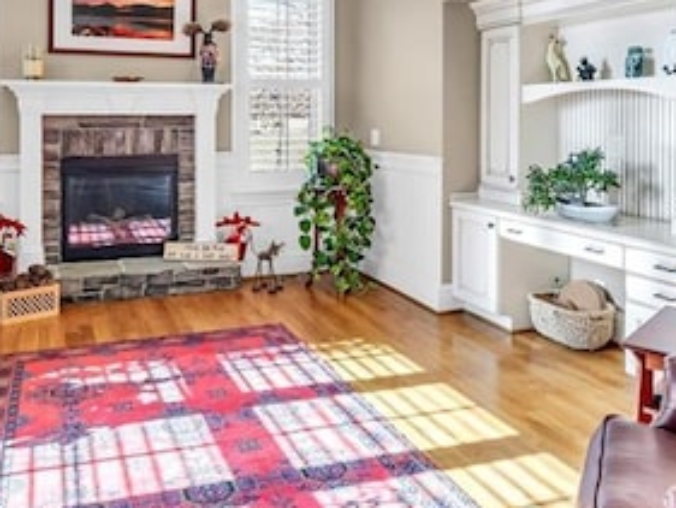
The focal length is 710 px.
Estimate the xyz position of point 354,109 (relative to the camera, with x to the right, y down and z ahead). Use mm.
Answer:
(138, -1215, 5785)

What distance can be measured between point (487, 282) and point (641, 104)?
1374mm

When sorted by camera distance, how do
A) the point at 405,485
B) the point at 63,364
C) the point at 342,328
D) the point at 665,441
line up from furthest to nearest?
1. the point at 342,328
2. the point at 63,364
3. the point at 405,485
4. the point at 665,441

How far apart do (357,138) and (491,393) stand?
286 cm

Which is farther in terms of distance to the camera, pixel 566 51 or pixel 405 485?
pixel 566 51

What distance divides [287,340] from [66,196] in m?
2.13

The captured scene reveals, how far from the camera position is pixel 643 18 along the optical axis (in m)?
3.78

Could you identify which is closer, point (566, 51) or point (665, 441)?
point (665, 441)

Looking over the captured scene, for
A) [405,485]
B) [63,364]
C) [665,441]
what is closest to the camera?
[665,441]

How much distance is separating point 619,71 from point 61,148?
3.73 m

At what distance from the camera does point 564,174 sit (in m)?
4.04

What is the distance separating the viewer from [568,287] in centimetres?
422

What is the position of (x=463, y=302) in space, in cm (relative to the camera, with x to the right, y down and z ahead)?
(81, 29, 475)

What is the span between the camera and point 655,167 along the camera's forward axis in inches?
154

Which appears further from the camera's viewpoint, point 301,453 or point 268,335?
point 268,335

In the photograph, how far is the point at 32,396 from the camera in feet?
11.0

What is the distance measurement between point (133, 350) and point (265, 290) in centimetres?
146

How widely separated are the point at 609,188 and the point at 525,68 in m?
0.89

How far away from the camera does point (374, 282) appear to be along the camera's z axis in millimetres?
5584

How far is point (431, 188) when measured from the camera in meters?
4.80

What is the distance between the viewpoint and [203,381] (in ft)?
11.7

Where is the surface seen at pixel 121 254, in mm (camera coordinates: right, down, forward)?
(-1630, -23, 5342)

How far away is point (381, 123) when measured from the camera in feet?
17.7
